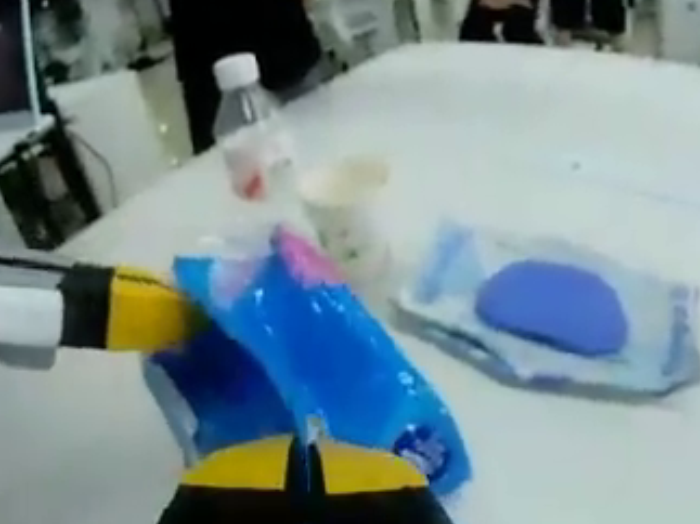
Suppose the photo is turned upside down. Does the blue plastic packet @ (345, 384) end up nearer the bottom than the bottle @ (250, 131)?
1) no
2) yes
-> 1
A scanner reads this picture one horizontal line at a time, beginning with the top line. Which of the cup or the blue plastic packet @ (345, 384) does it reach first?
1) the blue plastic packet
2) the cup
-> 2
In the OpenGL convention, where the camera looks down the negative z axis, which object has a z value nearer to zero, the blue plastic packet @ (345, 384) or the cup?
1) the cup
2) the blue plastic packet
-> 2
